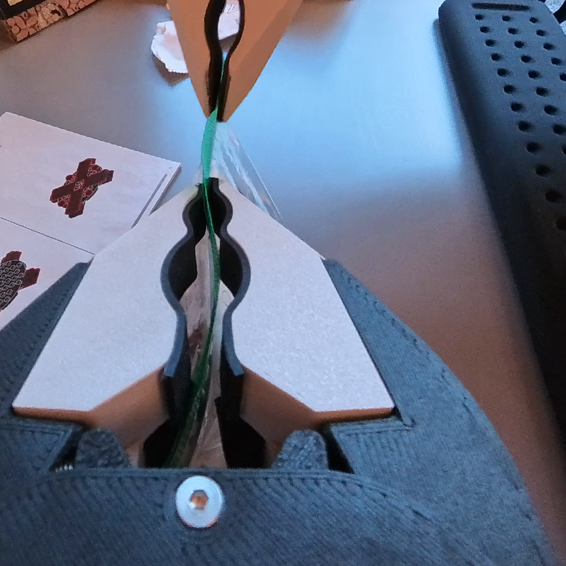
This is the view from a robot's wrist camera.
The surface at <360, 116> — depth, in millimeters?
The depth is 338 mm.
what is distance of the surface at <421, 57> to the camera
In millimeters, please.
379 mm.
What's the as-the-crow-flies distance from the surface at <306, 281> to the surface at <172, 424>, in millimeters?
154 mm or so.
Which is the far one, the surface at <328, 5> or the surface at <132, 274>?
The surface at <328, 5> is more distant.
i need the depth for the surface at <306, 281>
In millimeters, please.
93 mm, roughly.
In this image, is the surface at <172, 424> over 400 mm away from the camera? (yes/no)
no
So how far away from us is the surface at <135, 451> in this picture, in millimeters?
77 mm from the camera.
